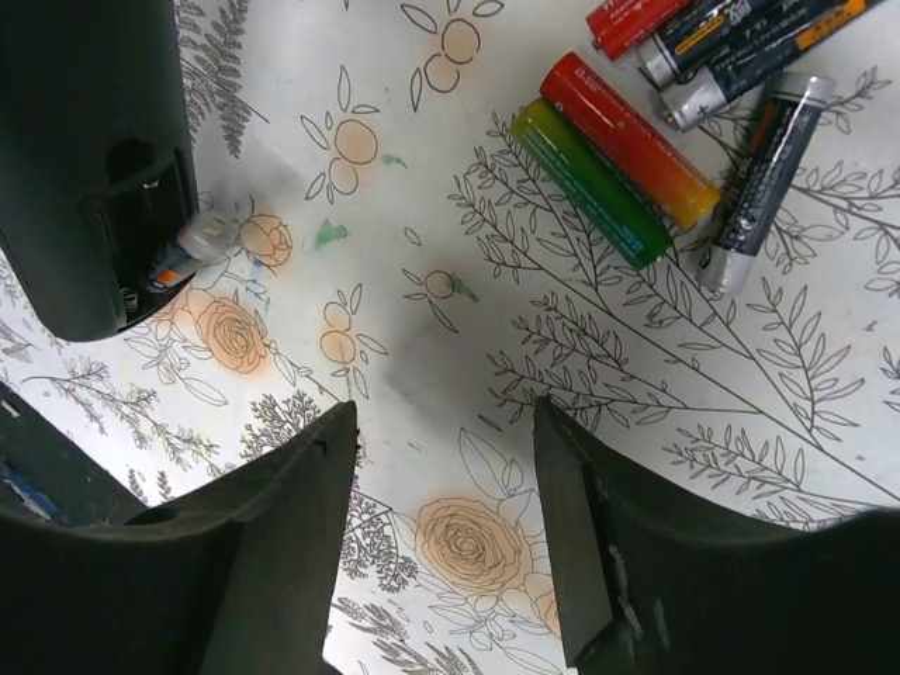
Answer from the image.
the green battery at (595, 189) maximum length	4.2 cm
